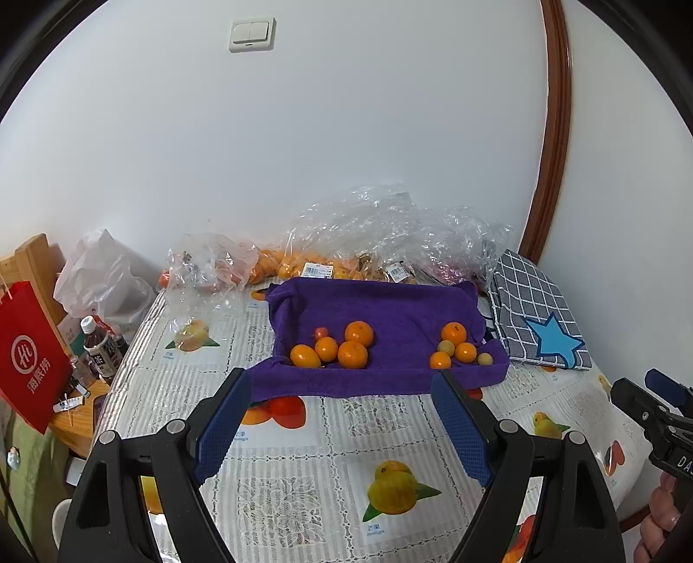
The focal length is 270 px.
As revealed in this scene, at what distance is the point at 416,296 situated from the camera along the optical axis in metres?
0.489

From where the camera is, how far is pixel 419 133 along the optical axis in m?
0.496

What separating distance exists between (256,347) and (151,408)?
0.178 meters

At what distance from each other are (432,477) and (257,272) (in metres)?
0.448

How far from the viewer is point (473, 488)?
0.699ft

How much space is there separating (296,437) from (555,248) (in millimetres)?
820

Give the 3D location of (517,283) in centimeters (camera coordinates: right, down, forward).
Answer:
(39.7, -3.9, 51.0)

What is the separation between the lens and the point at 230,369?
1.081 ft

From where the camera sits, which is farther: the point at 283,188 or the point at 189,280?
the point at 283,188

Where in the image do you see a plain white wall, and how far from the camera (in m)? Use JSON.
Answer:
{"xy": [346, 151], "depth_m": 0.503}

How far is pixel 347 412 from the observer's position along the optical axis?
11.82 inches

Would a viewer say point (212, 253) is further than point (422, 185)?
No

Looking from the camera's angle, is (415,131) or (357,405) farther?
(415,131)

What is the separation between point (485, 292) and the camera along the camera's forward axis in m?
0.517

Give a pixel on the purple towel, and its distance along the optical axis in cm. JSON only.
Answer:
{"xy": [390, 303], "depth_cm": 48.4}

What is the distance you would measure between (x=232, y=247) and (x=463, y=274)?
0.463 metres

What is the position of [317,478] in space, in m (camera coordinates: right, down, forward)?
(-0.025, 0.180, 0.225)

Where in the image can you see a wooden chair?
(32, 259)

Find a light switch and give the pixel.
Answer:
(251, 34)

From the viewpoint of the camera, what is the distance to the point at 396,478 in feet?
0.748

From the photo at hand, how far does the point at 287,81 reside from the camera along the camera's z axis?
396mm
